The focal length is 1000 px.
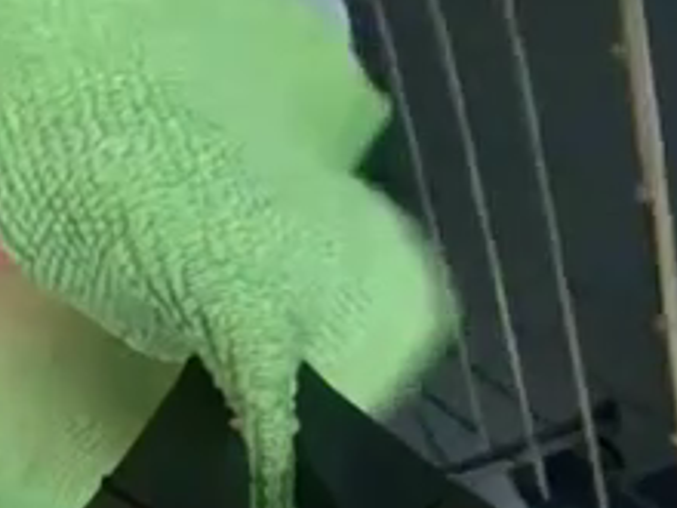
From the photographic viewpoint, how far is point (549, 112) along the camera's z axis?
314 mm

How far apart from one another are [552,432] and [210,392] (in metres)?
0.288

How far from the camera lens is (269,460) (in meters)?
0.086

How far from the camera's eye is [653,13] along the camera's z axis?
0.310m

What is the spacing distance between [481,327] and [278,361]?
0.248 meters

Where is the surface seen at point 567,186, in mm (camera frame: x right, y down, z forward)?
(69, -21, 326)

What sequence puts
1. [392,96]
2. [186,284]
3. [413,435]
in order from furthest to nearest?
[413,435], [392,96], [186,284]

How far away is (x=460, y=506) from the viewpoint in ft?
0.242

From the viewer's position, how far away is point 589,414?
1.197 ft

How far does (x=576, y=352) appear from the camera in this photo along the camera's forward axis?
354 millimetres

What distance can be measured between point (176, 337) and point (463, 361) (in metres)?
0.250

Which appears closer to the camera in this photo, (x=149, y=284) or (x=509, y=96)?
(x=149, y=284)

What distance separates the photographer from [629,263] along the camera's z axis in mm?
344

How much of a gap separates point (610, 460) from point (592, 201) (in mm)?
103

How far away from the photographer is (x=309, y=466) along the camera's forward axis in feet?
0.263

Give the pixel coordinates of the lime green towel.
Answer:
(124,201)

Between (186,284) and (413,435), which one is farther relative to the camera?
(413,435)

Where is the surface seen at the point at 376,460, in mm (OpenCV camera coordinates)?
(3, 16, 81)
